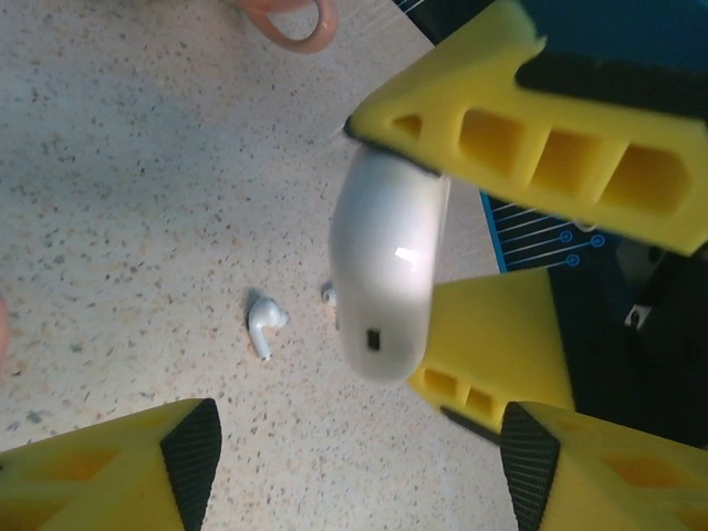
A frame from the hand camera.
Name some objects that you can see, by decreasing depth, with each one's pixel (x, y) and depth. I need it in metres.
blue cutting mat: [522, 237]; 0.679 m
white wireless earbud: [329, 293]; 0.284 m
white wireless earbud: [264, 313]; 0.230 m

